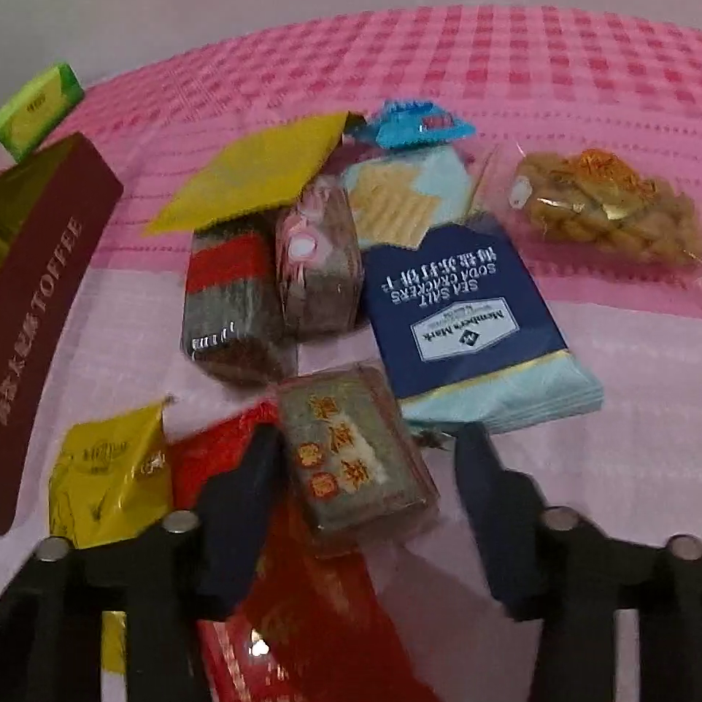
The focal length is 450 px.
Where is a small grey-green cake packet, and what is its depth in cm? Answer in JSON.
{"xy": [357, 452], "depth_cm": 10.6}
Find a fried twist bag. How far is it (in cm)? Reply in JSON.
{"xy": [605, 211], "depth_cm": 13.1}
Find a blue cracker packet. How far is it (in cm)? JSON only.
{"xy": [466, 321], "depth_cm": 13.0}
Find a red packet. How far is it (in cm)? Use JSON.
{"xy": [313, 642], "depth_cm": 9.3}
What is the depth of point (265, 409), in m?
0.144
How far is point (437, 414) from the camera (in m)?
0.120
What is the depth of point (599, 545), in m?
0.066
